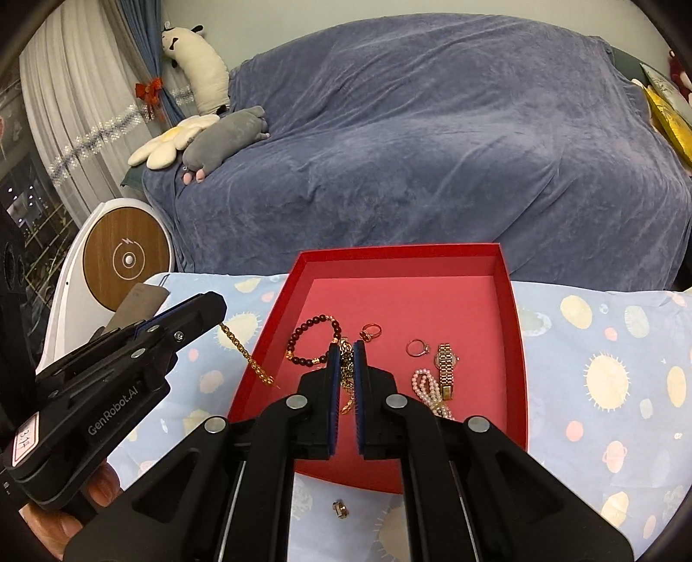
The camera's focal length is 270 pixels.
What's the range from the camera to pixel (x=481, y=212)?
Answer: Roughly 23.4 in.
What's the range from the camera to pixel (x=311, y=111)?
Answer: Roughly 37.9 in.
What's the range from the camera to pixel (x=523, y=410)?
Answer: Roughly 5.6 in.
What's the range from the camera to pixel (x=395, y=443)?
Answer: Roughly 2.6 in.
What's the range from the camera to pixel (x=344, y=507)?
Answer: Roughly 6.3 in.
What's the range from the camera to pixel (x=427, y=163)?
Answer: Roughly 23.5 in.
